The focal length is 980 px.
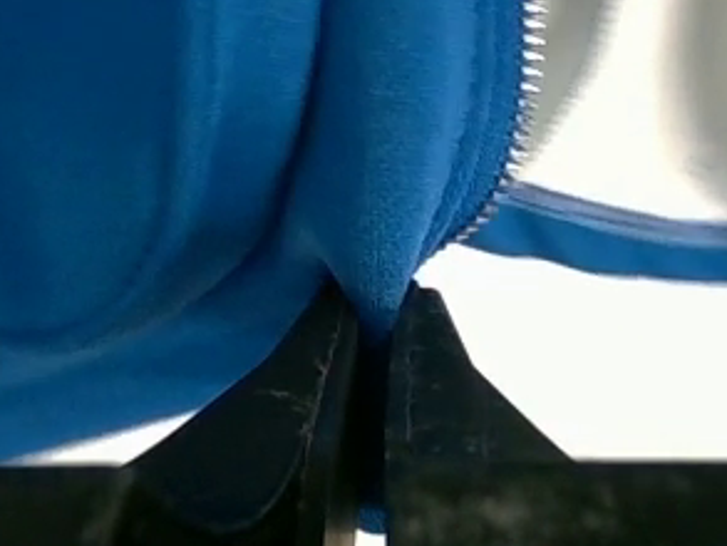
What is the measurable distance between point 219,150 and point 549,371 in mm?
202

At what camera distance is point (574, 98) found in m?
0.265

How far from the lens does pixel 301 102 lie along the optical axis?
0.136 meters

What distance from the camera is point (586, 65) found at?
0.859ft

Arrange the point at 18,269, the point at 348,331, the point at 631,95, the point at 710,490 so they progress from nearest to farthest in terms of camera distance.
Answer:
the point at 710,490 → the point at 348,331 → the point at 18,269 → the point at 631,95

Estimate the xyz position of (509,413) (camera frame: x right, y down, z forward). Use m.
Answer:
(0.014, 0.013, 0.095)

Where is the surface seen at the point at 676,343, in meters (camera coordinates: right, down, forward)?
(0.109, 0.024, 0.336)

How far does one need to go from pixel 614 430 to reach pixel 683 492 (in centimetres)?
32.2

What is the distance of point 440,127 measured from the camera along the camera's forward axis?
0.133 meters

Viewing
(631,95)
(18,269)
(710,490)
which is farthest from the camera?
(631,95)

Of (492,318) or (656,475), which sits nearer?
(656,475)

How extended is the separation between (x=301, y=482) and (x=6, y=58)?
99 mm

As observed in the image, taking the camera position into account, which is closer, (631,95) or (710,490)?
(710,490)

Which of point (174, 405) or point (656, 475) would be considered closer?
point (656, 475)

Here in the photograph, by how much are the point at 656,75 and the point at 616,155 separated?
26mm

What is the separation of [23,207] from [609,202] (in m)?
0.183

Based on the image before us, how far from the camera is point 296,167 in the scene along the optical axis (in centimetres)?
13.9

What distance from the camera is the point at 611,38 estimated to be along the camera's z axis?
0.261m

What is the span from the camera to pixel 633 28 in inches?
10.27

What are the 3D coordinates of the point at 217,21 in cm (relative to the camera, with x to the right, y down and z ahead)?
(-2.0, -3.4, 13.0)

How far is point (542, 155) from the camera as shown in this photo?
0.880 feet

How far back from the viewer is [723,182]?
0.969 ft
